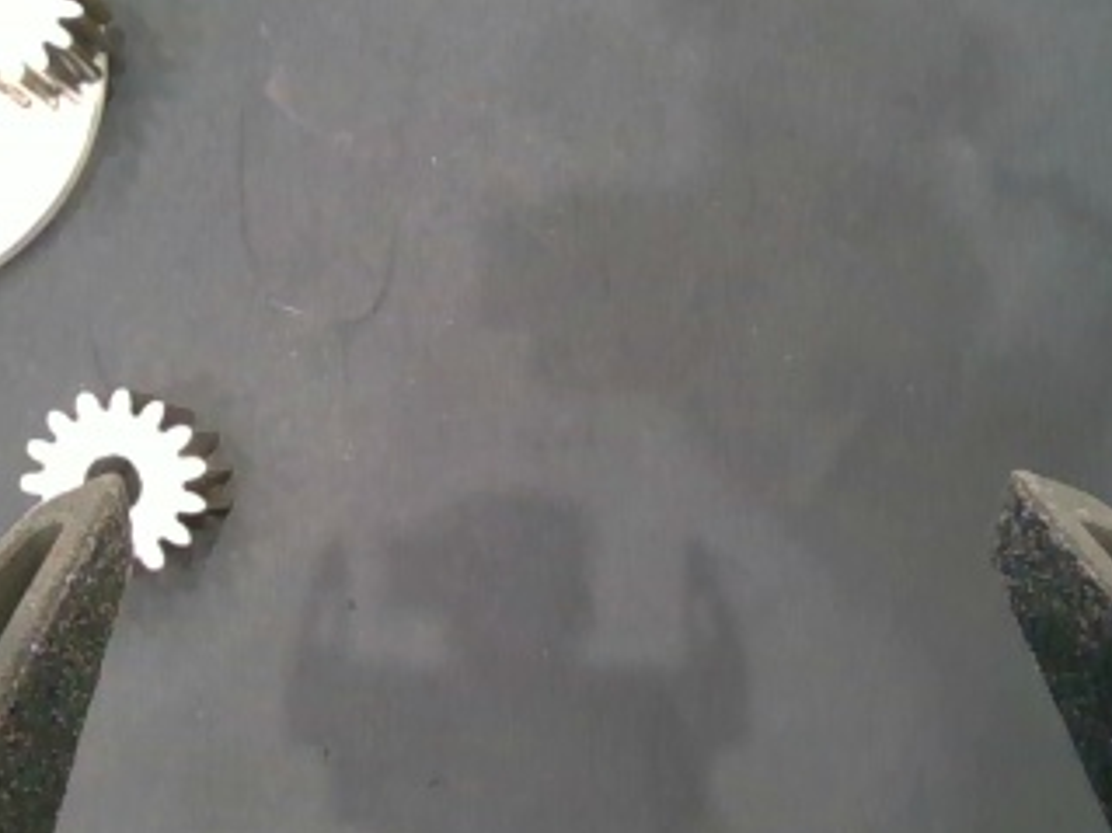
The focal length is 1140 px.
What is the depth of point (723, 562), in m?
0.326
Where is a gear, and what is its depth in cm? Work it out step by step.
Pixel: (137, 440)
Opposite edges: (51, 417), (213, 520)
Size in pixels = sqrt((213 - 51)^2 + (520 - 417)^2) = 192 px
Physical size ≈ 5.4 cm
Depth = focal length * physical size / size in pixels = 1140 * 5.4 / 192 = 32.1 cm
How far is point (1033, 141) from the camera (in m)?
0.315
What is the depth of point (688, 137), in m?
0.319
